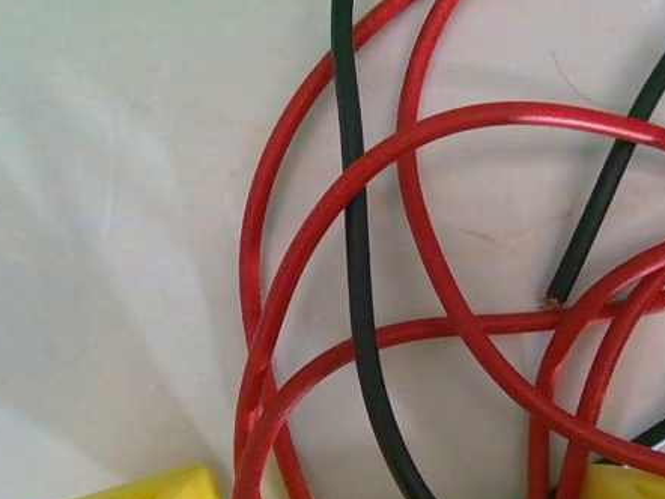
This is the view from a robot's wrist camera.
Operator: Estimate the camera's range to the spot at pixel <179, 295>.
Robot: about 9.8 centimetres
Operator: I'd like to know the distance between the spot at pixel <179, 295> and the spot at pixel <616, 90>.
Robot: about 7.7 centimetres
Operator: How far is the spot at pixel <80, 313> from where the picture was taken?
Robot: about 10.0 centimetres
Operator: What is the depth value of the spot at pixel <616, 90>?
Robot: about 9.1 centimetres
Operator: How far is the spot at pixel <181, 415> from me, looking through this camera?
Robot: about 9.6 centimetres
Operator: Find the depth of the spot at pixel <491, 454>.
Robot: about 9.0 centimetres
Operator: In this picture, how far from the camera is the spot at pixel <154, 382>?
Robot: about 9.7 centimetres
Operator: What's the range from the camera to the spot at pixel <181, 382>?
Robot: about 9.7 centimetres
